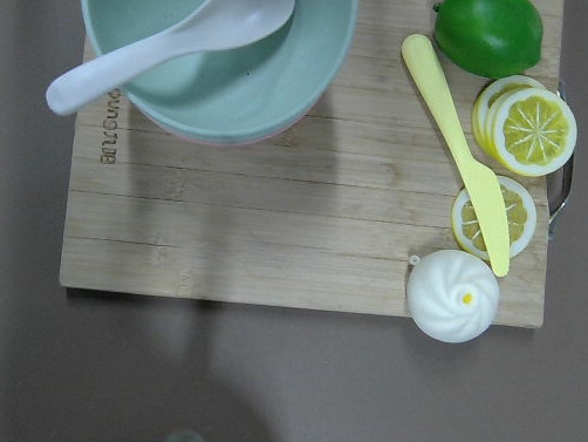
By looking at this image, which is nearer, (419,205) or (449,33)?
(449,33)

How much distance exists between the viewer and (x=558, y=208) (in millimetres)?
388

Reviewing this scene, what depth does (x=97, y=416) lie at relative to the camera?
36.5 cm

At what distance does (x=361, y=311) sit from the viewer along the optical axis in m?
0.369

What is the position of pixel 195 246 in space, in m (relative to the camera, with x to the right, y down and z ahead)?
(-0.066, 0.017, 0.362)

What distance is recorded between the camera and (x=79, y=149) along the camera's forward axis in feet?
1.177

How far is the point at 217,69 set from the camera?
0.315 meters

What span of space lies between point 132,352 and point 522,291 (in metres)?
0.270

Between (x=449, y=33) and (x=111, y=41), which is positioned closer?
(x=111, y=41)

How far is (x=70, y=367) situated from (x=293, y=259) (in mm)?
167

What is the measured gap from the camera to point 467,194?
37.0cm

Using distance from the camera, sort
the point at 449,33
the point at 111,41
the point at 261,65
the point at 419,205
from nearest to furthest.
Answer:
the point at 111,41, the point at 261,65, the point at 449,33, the point at 419,205

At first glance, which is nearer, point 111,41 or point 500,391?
point 111,41

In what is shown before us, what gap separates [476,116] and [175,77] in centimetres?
20.2

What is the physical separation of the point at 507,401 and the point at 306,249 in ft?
0.586

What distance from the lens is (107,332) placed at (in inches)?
14.47

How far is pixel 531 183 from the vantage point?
0.377m

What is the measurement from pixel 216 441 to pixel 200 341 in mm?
68

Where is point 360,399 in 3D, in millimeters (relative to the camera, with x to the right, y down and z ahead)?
(46, 123, 377)

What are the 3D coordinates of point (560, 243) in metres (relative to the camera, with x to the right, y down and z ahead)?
(0.190, 0.016, 0.390)

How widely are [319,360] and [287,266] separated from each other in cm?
7.0

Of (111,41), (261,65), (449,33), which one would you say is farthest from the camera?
(449,33)

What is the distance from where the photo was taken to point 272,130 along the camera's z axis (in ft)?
0.903
